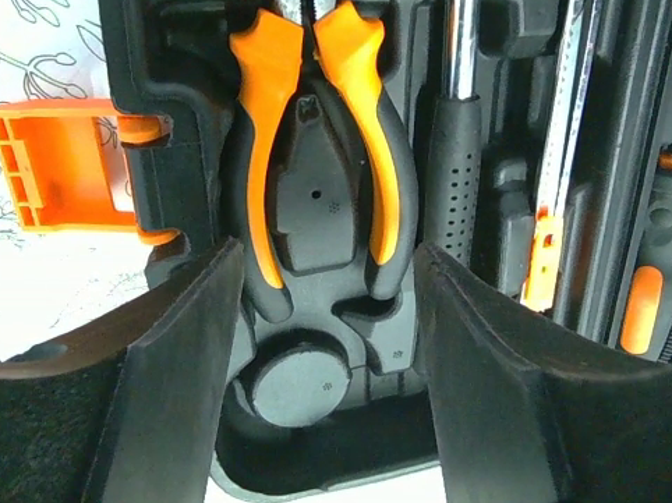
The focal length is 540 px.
Input: Suppose the orange latch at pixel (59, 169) gets carried past the black grip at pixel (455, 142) to its far side. Would it go left or right across the image?
Output: right
Input: Would the centre of the photo get closer to the black grip if the black grip were nudged slightly rightward?
Output: no
Input: Suppose the planner mirrors the frame horizontally. Which side, right or left, holds the orange latch?
Output: right
